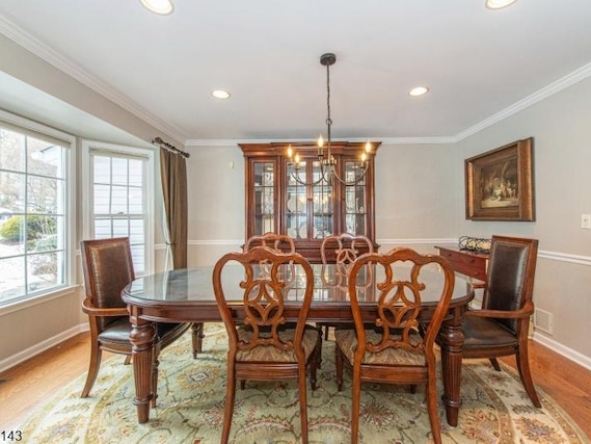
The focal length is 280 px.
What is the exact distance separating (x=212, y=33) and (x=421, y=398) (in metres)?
2.66

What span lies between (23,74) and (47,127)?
39.2 inches

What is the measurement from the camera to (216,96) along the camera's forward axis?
8.51 feet

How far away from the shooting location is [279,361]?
1.44 metres

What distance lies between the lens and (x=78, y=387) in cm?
194

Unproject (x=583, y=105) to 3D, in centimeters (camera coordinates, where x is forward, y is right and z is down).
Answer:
(216, 228, -92)

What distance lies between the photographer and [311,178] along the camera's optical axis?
3.60 meters

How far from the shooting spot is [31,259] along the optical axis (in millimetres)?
2557

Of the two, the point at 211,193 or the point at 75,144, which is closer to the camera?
the point at 75,144

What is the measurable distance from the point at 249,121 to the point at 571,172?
3063 mm

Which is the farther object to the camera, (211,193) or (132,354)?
(211,193)

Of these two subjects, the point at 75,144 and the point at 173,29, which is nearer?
the point at 173,29

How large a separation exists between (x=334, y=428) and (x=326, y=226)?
7.90 feet

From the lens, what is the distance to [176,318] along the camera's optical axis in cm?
152

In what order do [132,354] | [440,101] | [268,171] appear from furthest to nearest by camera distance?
1. [268,171]
2. [440,101]
3. [132,354]

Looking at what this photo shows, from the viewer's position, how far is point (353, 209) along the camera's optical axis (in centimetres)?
369

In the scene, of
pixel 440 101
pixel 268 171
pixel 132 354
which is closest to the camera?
pixel 132 354

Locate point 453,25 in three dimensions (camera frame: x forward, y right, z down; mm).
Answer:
(1623, 932, -1157)

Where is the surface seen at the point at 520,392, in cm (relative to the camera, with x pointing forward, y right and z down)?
(182, 150, 113)

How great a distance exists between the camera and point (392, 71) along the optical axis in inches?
83.6

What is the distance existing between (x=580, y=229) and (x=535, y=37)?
152 cm

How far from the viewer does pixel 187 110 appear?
2946 millimetres

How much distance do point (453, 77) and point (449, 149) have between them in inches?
72.0
